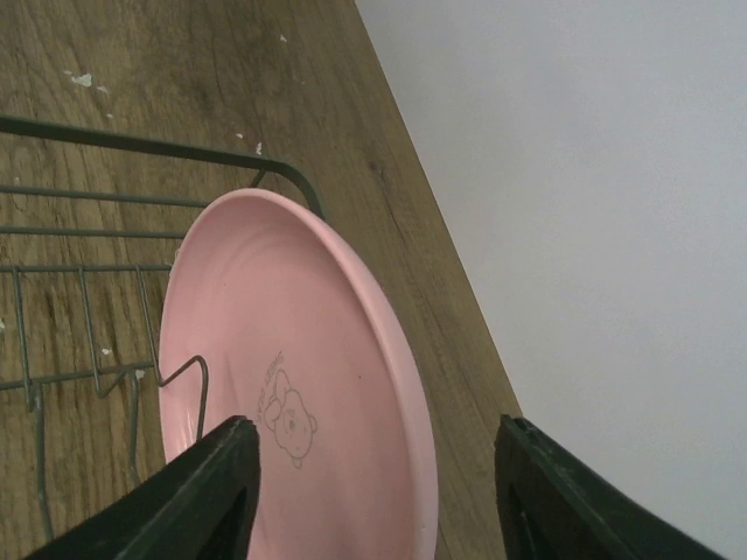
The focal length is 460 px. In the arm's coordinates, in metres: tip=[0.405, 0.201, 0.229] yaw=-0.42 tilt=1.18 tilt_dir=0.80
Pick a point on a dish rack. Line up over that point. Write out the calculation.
Dish rack: pixel (107, 378)
Going straight down, the gripper lands at: (113, 530)
Gap right in the picture ~ -0.027 m
Gap up in the picture ~ 0.075 m
Picture right, in the arm's axes = (cos(yaw), sin(yaw)) = (cos(-0.42), sin(-0.42)) = (0.913, -0.408)
Picture up, in the arm's axes = (-sin(yaw), cos(yaw)) = (0.408, 0.913)
Move = gap right * picture right + gap up * picture up = -0.027 * (0.913, -0.408) + 0.075 * (0.408, 0.913) = (0.006, 0.079) m
Target = tip + move = (0.405, 0.201) + (0.006, 0.079) = (0.411, 0.280) m
Length of the move = sqrt(0.006**2 + 0.079**2) = 0.079 m
Lined up before the move (within 0.02 m)? 0.079 >= 0.02, so no
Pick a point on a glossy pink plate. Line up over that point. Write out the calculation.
Glossy pink plate: pixel (288, 320)
Going straight down, the gripper lands at: (113, 530)
Gap right in the picture ~ 0.016 m
Gap up in the picture ~ 0.070 m
Picture right, in the arm's axes = (cos(yaw), sin(yaw)) = (cos(-0.42), sin(-0.42)) = (0.913, -0.408)
Picture up, in the arm's axes = (-sin(yaw), cos(yaw)) = (0.408, 0.913)
Move = gap right * picture right + gap up * picture up = 0.016 * (0.913, -0.408) + 0.070 * (0.408, 0.913) = (0.043, 0.057) m
Target = tip + move = (0.405, 0.201) + (0.043, 0.057) = (0.448, 0.258) m
Length of the move = sqrt(0.043**2 + 0.057**2) = 0.071 m
Lined up before the move (within 0.02 m)? 0.071 >= 0.02, so no
